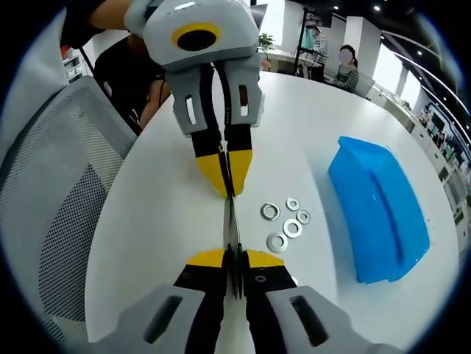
Prompt: In this image, is point (344,175) over 30 centimeters away from the camera? Yes or no?
Response: no

Prompt: Which lies at the greater depth: the tweezers at (229,221) or point (284,180)?
Response: point (284,180)

Prompt: How distant is point (289,87) from the tweezers at (229,221) in cm?
Response: 46.9 centimeters

Prompt: How far does point (265,55) lie from the point of view of this shot in cm?
Response: 151.5 centimeters

Prompt: checking depth order, point (329,127) or point (138,215) nearer the camera?
Response: point (138,215)

Prompt: Point (316,165) or point (289,87), which one's closer?
Response: point (316,165)

Prompt: What's the straight distance from point (344,175) over to point (329,127) in cm?
Response: 16.4 centimeters

